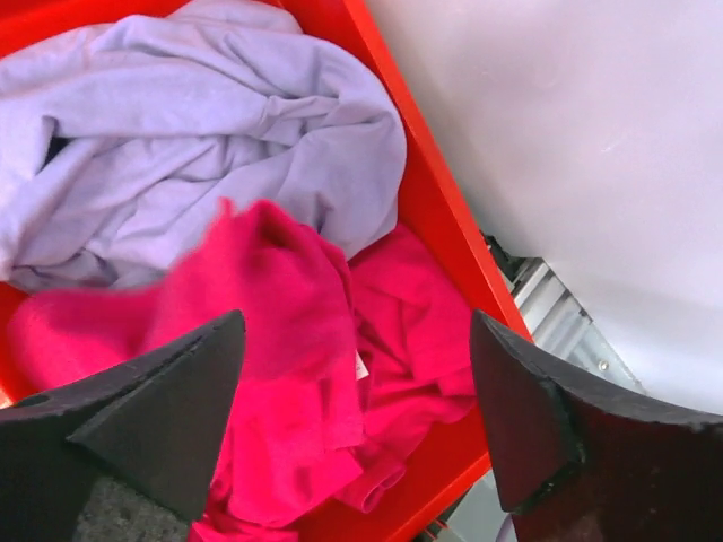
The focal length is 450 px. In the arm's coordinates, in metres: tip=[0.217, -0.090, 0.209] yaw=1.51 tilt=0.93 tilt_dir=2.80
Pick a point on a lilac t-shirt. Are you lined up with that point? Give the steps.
Lilac t-shirt: at (192, 136)
Where the gripper would land if it went straight down: (297, 301)
Offset right in the picture ≈ -0.057 m
Offset up in the picture ≈ 0.100 m
Picture right, in the arm's axes = (cos(yaw), sin(yaw)) = (cos(1.51), sin(1.51)) = (0.061, 0.998)
Picture up, in the arm's axes = (-sin(yaw), cos(yaw)) = (-0.998, 0.061)
Move = offset right × picture right + offset up × picture up = -0.057 × (0.061, 0.998) + 0.100 × (-0.998, 0.061) = (-0.103, -0.051) m
Target = tip + move = (0.217, -0.090) + (-0.103, -0.051) = (0.114, -0.141) m
Length of the move = √((-0.103)² + (-0.051)²) = 0.115 m
Lined up (within 0.02 m)? 0.115 ≥ 0.02, so no
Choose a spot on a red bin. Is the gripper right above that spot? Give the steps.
Red bin: at (429, 198)
Where the gripper would land if it went straight down: (297, 301)
Offset right in the picture ≈ 0.101 m
Offset up in the picture ≈ 0.069 m
Picture right, in the arm's axes = (cos(yaw), sin(yaw)) = (cos(1.51), sin(1.51)) = (0.061, 0.998)
Picture up, in the arm's axes = (-sin(yaw), cos(yaw)) = (-0.998, 0.061)
Move = offset right × picture right + offset up × picture up = 0.101 × (0.061, 0.998) + 0.069 × (-0.998, 0.061) = (-0.063, 0.105) m
Target = tip + move = (0.217, -0.090) + (-0.063, 0.105) = (0.154, 0.015) m
Length of the move = √((-0.063)² + 0.105²) = 0.122 m
Lined up (within 0.02 m)? 0.122 ≥ 0.02, so no
